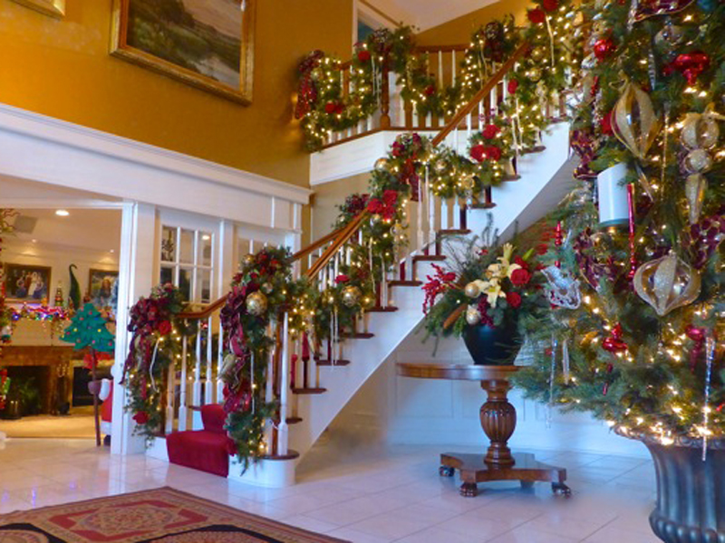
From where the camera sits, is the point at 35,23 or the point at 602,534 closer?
the point at 602,534

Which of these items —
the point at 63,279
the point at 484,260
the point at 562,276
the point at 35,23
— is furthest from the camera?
the point at 63,279

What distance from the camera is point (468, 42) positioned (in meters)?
8.27

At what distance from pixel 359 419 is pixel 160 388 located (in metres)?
1.88

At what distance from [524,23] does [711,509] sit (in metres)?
7.11

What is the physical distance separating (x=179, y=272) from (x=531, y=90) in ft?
11.4

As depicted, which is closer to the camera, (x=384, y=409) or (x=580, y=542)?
(x=580, y=542)

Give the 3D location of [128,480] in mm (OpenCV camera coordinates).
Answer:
(-1482, 1321, 3785)

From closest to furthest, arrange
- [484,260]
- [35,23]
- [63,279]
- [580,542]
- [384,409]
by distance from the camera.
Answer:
1. [580,542]
2. [484,260]
3. [35,23]
4. [384,409]
5. [63,279]

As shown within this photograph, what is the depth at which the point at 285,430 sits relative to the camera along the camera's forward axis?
3.60 m

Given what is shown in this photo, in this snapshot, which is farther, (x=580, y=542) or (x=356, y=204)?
(x=356, y=204)

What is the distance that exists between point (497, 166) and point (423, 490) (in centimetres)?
233

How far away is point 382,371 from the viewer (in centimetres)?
555

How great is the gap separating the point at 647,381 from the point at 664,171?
2.03ft

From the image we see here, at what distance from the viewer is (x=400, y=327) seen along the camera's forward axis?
4.14 meters

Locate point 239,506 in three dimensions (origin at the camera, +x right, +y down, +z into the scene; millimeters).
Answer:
(-641, 1227, 3123)

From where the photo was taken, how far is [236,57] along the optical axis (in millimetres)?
6184

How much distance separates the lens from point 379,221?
14.4 feet

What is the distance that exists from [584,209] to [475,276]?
5.70 feet

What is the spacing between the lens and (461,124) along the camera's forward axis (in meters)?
5.55

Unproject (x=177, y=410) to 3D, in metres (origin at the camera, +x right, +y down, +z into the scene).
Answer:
(-1.63, 1.22, 5.27)

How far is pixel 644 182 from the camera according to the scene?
1.77m

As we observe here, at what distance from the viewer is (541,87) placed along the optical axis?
467cm
